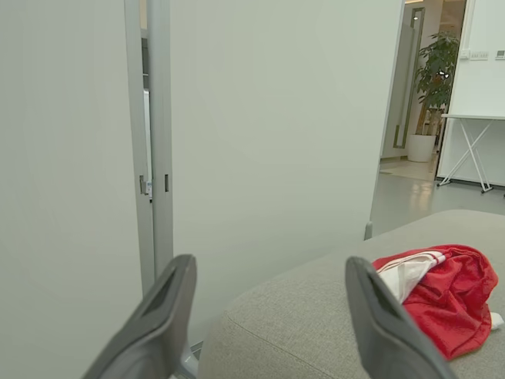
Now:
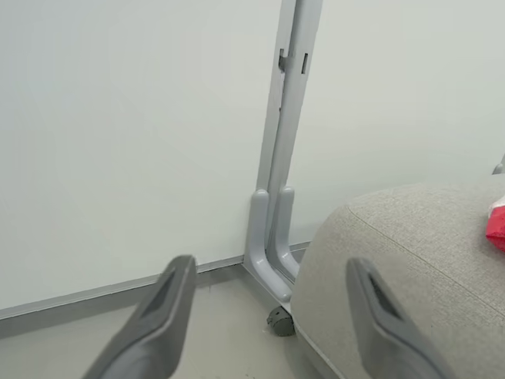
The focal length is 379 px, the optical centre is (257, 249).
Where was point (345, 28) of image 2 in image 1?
[197, 146]
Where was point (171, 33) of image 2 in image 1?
[23, 184]
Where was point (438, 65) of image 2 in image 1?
[290, 157]
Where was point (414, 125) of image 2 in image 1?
[283, 209]
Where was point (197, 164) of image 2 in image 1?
[75, 295]
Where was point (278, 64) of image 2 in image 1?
[141, 190]
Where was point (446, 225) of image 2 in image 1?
[309, 316]
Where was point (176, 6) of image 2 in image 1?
[24, 160]
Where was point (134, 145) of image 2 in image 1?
[1, 295]
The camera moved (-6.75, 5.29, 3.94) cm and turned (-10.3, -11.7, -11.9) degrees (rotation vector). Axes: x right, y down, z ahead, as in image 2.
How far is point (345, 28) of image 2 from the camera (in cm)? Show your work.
Same point in image 1: (197, 146)
Lens distortion: small
Without the rotation = (197, 146) rotated by (10.3, 11.7, 11.9) degrees = (304, 66)
Shift in x = 304 - 345 = -41 px
Pixels from centre = 304 - 257 = 47 px
Depth = (focal length × move right - pixels from centre × move ahead) / shift = (379 × (-6.75) - 47 × 3.94) / (-41) = (-2558.25 - 185.18) / (-41) = -2743.43 / (-41) = 66.9 cm
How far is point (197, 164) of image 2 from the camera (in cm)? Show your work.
Same point in image 1: (75, 295)
Lens distortion: small
Without the rotation = (75, 295) rotated by (10.3, 11.7, 11.9) degrees = (164, 198)
Shift in y = 198 - 164 = 34 px
Pixels from centre = 198 - 249 = -51 px
Depth = (focal length × move down - pixels from centre × move ahead) / shift = (379 × 5.29 - (-51) × 3.94) / 34 = (2004.91 - (-200.94)) / 34 = 2205.85 / 34 = 64.9 cm
